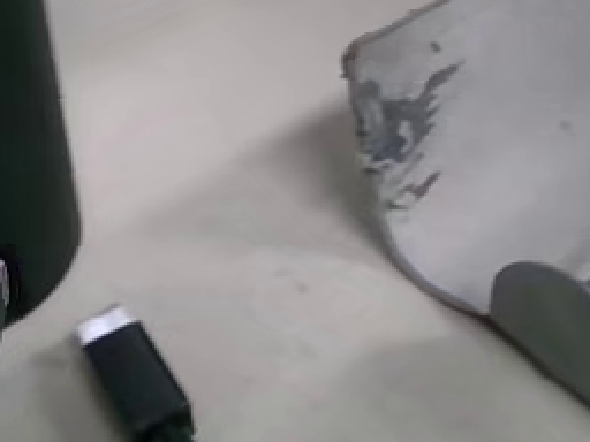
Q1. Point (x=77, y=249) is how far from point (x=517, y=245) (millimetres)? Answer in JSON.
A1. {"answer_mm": 96}

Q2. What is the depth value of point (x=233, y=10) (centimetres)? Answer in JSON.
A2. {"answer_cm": 26.6}

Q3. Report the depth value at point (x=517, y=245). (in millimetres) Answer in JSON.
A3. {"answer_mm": 200}

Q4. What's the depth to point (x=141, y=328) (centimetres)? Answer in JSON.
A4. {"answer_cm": 17.0}

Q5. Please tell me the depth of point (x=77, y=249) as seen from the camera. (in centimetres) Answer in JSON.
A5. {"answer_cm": 19.6}

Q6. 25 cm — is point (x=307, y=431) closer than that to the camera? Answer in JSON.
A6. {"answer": true}

